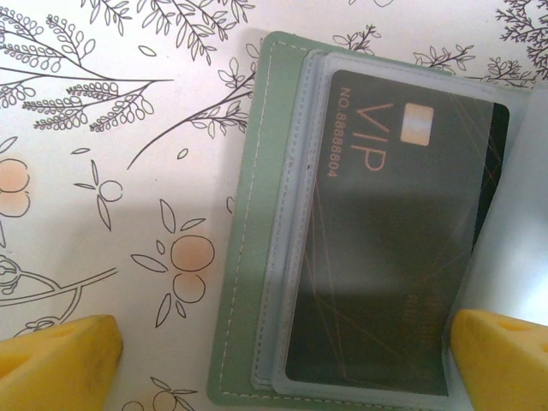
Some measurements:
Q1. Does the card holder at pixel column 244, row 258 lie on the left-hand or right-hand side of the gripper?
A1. left

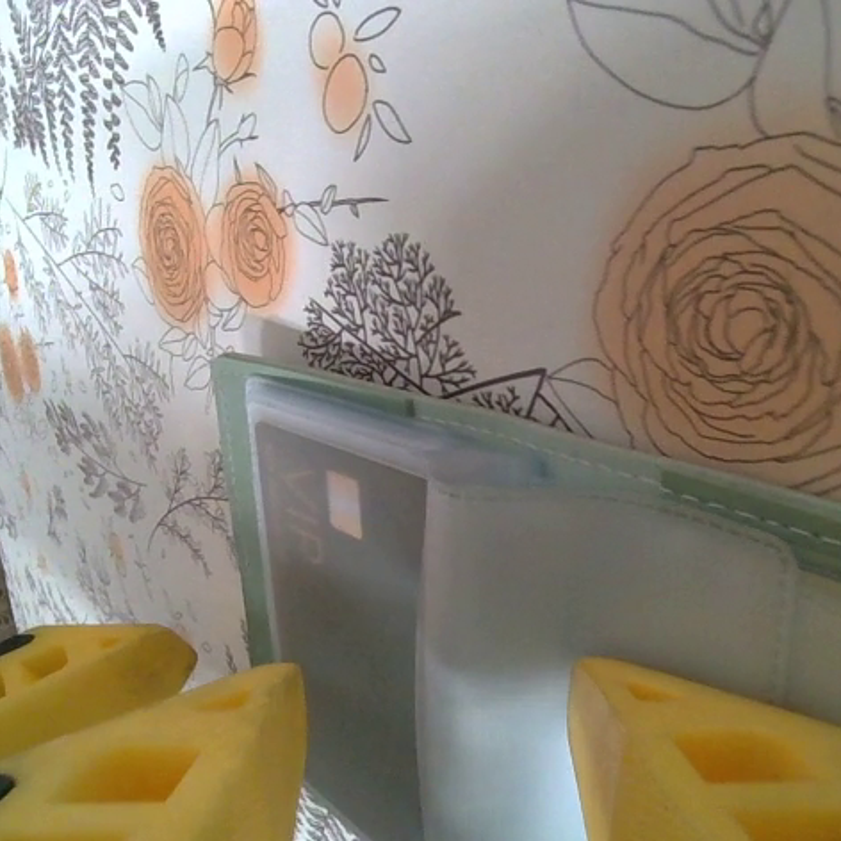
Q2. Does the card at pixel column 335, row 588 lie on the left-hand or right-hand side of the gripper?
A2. left

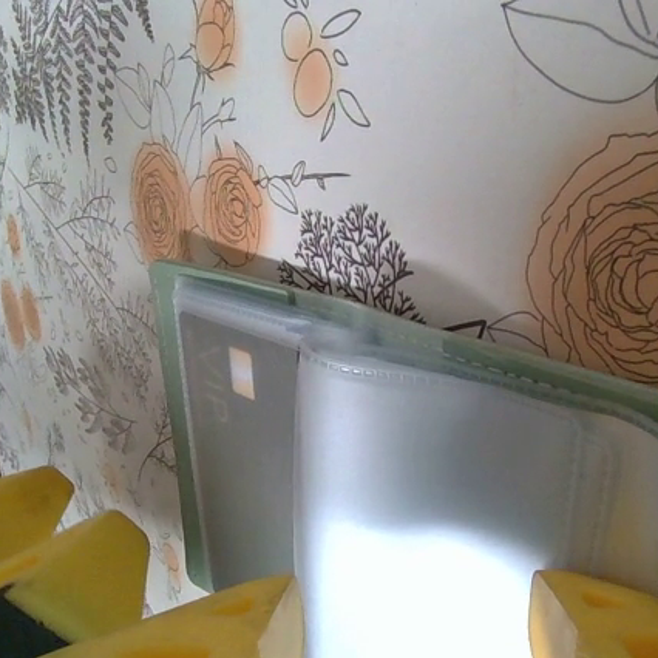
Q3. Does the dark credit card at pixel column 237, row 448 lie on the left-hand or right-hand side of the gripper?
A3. left

